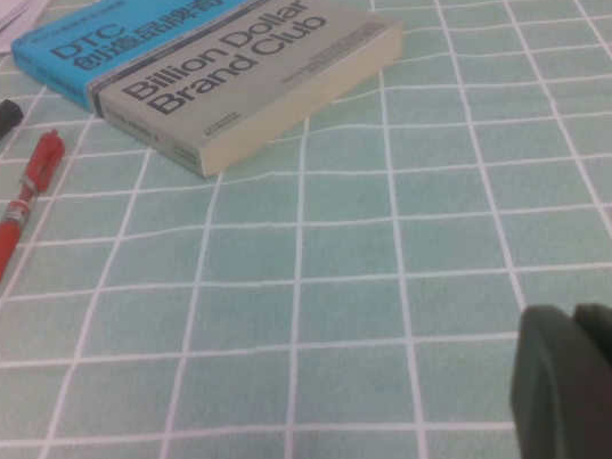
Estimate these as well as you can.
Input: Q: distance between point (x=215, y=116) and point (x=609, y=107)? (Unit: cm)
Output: 22.0 centimeters.
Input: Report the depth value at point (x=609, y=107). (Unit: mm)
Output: 390 millimeters.
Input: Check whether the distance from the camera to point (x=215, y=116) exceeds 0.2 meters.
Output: Yes.
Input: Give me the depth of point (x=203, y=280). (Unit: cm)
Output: 32.1 centimeters.
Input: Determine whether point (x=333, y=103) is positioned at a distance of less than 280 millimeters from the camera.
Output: No.
